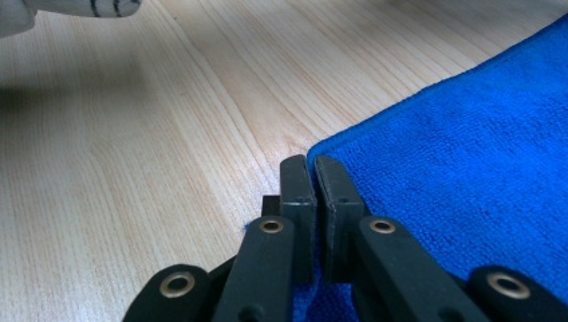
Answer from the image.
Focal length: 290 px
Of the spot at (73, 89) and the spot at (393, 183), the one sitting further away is the spot at (73, 89).
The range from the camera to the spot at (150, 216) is 11.4 cm.
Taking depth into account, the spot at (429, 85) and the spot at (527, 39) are 7.1 cm apart.
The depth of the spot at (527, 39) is 16.2 cm.
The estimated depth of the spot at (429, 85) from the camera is 14.7 cm.
